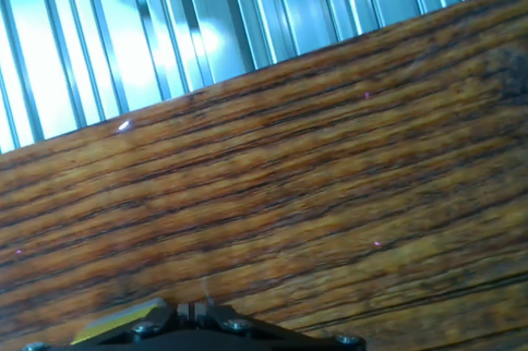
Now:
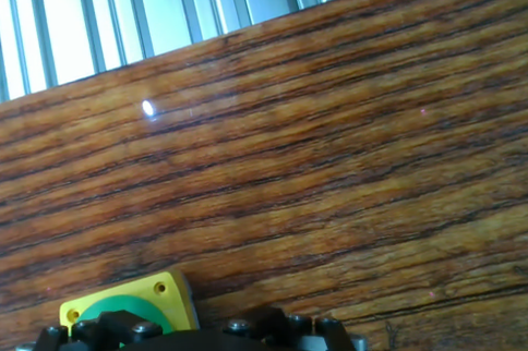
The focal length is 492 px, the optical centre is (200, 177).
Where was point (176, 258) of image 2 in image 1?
[156, 287]
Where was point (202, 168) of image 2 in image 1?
[175, 211]
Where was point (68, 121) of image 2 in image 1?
[56, 172]
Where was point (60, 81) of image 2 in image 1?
[46, 134]
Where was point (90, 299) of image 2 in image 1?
hidden
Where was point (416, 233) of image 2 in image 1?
[347, 260]
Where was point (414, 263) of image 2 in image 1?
[345, 283]
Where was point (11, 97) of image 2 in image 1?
[2, 149]
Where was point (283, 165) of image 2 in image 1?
[241, 206]
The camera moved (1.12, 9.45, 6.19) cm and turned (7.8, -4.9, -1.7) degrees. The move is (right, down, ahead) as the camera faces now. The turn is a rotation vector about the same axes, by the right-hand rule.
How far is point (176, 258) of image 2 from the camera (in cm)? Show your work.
Same point in image 1: (156, 287)
Lens distortion: small
With the camera's turn undone = (156, 287) rotated by (-7.8, 4.9, 1.7) degrees = (193, 359)
Disparity in y = 359 - 258 = 101 px
Pixels from centre = 359 - 177 = 182 px
Depth = (focal length · move down - pixels from centre · move ahead) / disparity = (492 · 9.45 - 182 · 6.19) / 101 = (4649.4 - 1126.58) / 101 = 3522.82 / 101 = 34.9 cm
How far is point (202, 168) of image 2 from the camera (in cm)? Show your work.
Same point in image 1: (175, 211)
Lens distortion: small
With the camera's turn undone = (175, 211) rotated by (-7.8, 4.9, 1.7) degrees = (215, 279)
Disparity in y = 279 - 168 = 111 px
Pixels from centre = 279 - 177 = 102 px
Depth = (focal length · move down - pixels from centre · move ahead) / disparity = (492 · 9.45 - 102 · 6.19) / 111 = (4649.4 - 631.38) / 111 = 4018.02 / 111 = 36.2 cm
